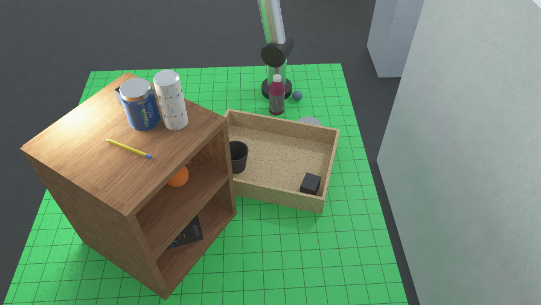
Along the viewing direction, how far away is the jar at x=140, y=104 (m)? Leave out the unit. 0.86
Okay, how far behind the pen at x=129, y=149 does the block at x=310, y=184 sit (m)? Leave out the unit. 0.38
Is the can at x=171, y=99 farther from the camera than the point at x=246, y=121, or is it the other way around? point at x=246, y=121
Compared to the point at x=298, y=142, how much farther from the lens is the point at x=33, y=184 (m)? Leave out the unit. 0.71
Tell me the distance between the camera and the point at x=126, y=146. Measure in m. Leave out the unit. 0.88
What depth would a depth sensor at the camera report for the point at x=65, y=292 (m)? Leave out the unit. 1.08
